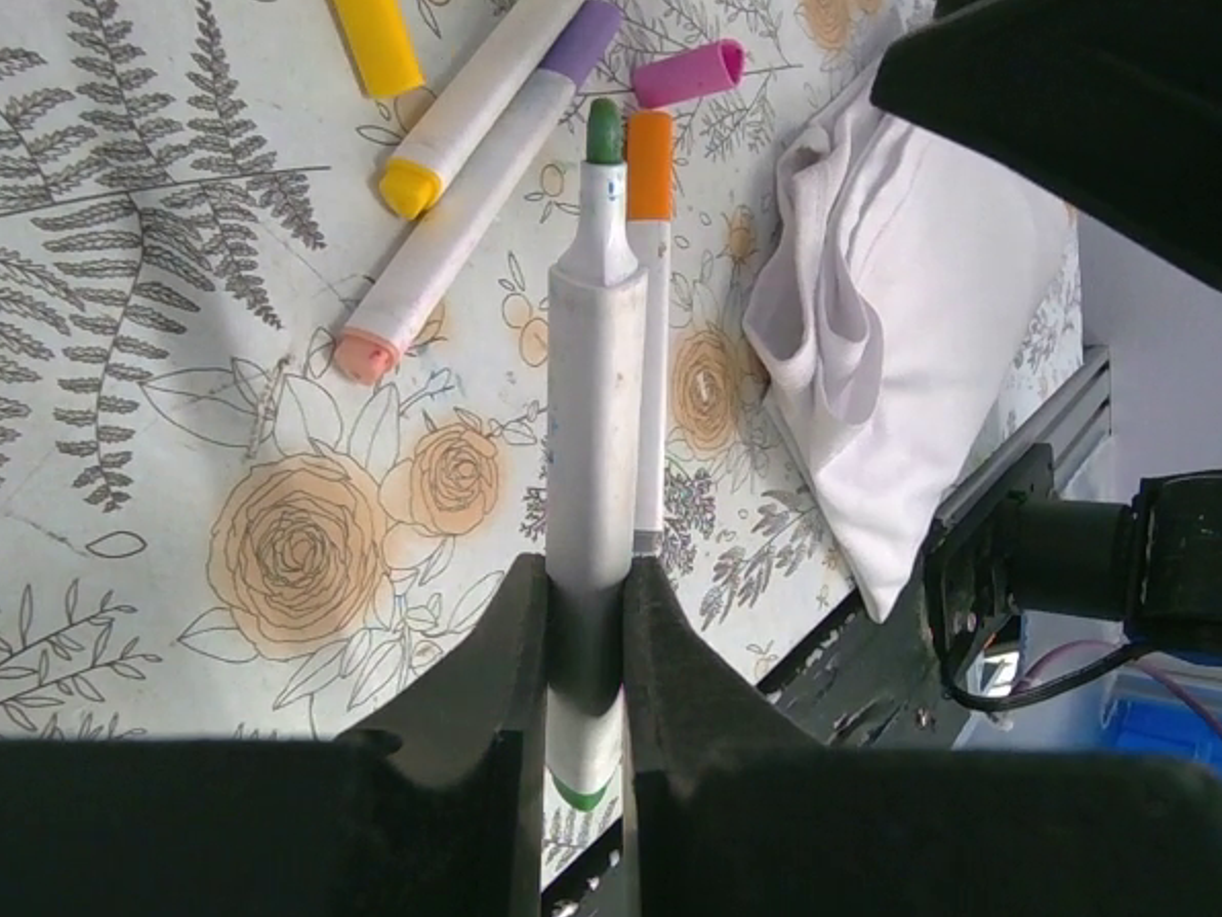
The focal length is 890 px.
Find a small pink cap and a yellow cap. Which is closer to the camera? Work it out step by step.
Small pink cap: pixel (698, 72), depth ≈ 23.6 cm
Yellow cap: pixel (409, 179), depth ≈ 18.2 cm
Compare the depths: 18.2 < 23.6
Closer to the camera: yellow cap
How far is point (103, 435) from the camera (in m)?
0.148
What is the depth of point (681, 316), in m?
0.272
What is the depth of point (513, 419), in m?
0.219
